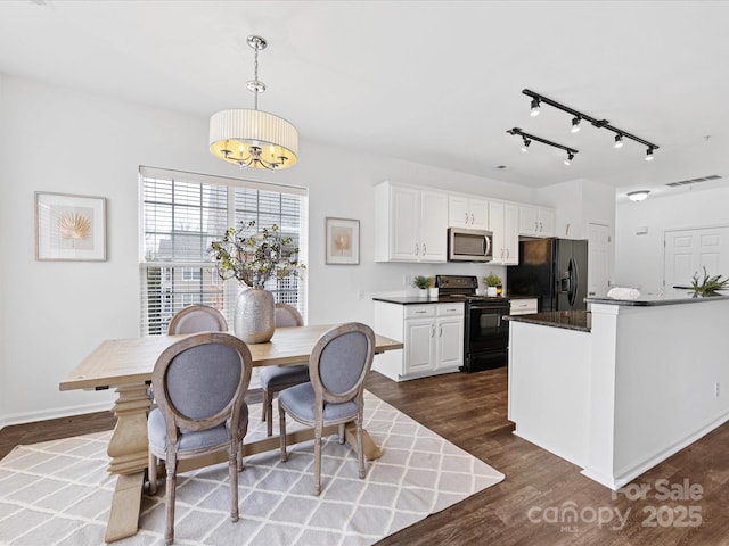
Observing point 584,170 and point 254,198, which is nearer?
point 254,198

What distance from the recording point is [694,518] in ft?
5.71

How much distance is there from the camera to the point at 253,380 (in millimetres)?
3582

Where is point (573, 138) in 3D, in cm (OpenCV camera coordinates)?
(231, -149, 364)

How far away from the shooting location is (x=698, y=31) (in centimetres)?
199

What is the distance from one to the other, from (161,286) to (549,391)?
3.53 m

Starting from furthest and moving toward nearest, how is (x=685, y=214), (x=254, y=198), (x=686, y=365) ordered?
(x=685, y=214)
(x=254, y=198)
(x=686, y=365)

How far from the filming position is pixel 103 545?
1521mm

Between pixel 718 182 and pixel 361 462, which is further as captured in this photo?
pixel 718 182

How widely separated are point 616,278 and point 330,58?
7569mm

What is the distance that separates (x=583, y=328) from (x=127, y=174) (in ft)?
12.9

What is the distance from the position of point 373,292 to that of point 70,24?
350 cm

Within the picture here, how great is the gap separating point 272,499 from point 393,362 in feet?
7.51

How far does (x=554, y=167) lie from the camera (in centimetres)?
467

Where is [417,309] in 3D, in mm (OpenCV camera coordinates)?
(627, 438, 3904)

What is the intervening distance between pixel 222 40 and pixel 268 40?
11.6 inches

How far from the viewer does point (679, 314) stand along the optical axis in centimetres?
239

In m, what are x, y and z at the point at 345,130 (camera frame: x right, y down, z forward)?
(-0.20, -1.54, 3.55)

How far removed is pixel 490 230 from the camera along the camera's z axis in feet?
15.8

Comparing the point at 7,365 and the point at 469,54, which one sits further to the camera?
the point at 7,365

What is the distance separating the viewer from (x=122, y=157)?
3.03m

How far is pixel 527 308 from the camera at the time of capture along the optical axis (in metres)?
4.82

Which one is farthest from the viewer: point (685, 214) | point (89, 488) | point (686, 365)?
point (685, 214)
